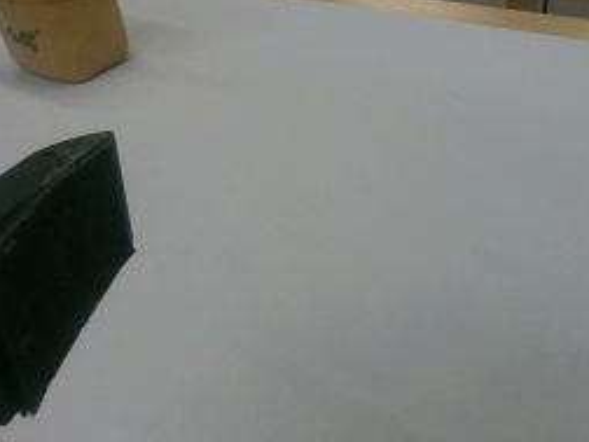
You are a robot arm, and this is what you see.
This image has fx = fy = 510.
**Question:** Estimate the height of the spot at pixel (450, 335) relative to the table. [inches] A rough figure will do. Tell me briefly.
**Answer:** Its height is 0 inches.

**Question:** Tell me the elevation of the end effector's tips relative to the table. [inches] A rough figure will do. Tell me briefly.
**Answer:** I'd estimate 3 inches.

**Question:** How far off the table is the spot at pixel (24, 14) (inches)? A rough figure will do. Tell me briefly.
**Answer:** Its height is 2 inches.

